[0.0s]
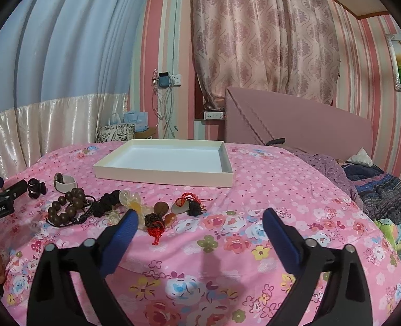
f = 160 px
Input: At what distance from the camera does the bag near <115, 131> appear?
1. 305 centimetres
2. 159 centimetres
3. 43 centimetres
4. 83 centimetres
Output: 4. 83 centimetres
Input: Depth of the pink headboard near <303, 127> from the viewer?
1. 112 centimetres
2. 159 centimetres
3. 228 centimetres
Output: 1. 112 centimetres
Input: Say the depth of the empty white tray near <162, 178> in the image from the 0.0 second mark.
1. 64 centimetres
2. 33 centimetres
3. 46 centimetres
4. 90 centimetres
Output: 2. 33 centimetres
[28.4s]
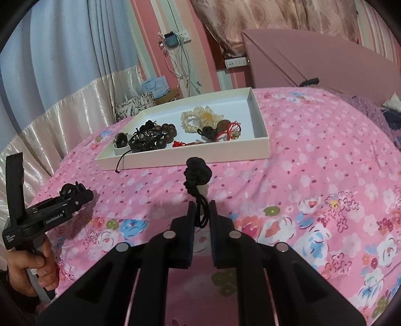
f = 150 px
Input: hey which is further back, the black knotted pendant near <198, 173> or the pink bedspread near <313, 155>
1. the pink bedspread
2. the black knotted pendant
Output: 1. the pink bedspread
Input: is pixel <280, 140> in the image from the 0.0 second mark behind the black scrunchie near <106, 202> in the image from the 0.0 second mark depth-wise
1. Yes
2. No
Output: 1. Yes
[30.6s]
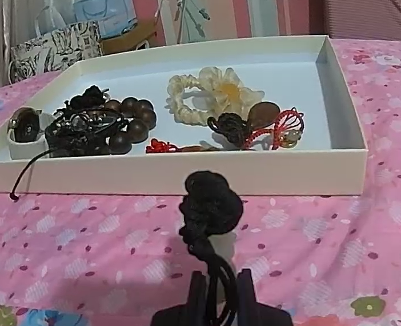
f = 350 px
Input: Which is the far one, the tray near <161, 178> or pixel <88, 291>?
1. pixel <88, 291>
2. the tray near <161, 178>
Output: 2. the tray near <161, 178>
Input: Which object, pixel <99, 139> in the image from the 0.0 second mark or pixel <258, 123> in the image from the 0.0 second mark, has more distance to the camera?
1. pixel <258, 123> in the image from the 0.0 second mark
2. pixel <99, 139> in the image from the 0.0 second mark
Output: 1. pixel <258, 123> in the image from the 0.0 second mark
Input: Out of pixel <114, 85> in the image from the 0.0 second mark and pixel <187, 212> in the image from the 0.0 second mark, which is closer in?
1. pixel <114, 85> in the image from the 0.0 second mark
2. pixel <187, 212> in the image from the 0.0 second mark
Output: 2. pixel <187, 212> in the image from the 0.0 second mark
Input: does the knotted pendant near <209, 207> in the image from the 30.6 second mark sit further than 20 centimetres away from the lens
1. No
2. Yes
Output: 1. No
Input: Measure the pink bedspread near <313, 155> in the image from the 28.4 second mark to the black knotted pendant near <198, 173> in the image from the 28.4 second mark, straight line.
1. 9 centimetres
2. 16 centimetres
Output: 2. 16 centimetres
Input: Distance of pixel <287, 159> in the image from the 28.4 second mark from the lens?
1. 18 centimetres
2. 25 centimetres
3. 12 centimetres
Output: 1. 18 centimetres
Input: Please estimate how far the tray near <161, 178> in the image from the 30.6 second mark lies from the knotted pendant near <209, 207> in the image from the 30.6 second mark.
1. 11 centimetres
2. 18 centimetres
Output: 1. 11 centimetres
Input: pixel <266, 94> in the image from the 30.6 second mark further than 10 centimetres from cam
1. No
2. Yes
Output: 2. Yes
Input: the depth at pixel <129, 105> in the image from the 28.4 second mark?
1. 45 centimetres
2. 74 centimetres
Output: 2. 74 centimetres
